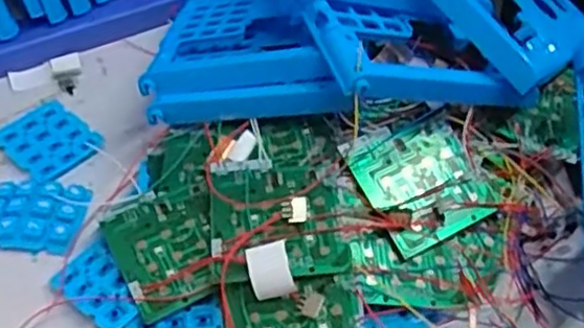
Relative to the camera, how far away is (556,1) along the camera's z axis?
501 mm

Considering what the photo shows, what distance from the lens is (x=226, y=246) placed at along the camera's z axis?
0.380 m

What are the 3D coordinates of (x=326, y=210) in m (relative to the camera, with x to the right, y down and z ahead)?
(0.019, 0.025, 0.390)

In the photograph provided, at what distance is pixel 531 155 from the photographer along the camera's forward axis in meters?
0.433

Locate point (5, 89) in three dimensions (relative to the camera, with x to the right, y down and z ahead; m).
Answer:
(-0.206, -0.054, 0.525)

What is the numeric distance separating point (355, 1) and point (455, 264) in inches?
6.55

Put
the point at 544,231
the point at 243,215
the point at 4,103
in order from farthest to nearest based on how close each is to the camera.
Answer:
1. the point at 4,103
2. the point at 544,231
3. the point at 243,215

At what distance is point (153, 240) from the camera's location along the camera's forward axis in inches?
15.75

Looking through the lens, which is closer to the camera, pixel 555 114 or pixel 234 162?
pixel 234 162

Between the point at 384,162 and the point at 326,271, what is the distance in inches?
3.01

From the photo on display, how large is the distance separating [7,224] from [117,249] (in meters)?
0.073

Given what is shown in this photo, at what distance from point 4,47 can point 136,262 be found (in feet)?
0.732

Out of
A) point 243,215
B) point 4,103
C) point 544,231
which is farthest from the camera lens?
point 4,103

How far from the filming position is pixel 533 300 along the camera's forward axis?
41.2 centimetres

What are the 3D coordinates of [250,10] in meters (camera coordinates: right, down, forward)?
(-0.028, -0.106, 0.496)

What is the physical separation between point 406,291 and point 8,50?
13.21 inches

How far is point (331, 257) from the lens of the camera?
374 millimetres

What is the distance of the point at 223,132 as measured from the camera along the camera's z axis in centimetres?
43.3

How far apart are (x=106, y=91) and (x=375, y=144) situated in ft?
0.726

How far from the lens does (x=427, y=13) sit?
444 mm

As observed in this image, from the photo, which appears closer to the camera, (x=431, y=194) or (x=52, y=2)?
(x=431, y=194)

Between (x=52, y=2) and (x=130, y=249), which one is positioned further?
(x=52, y=2)

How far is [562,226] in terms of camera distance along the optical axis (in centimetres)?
44.3
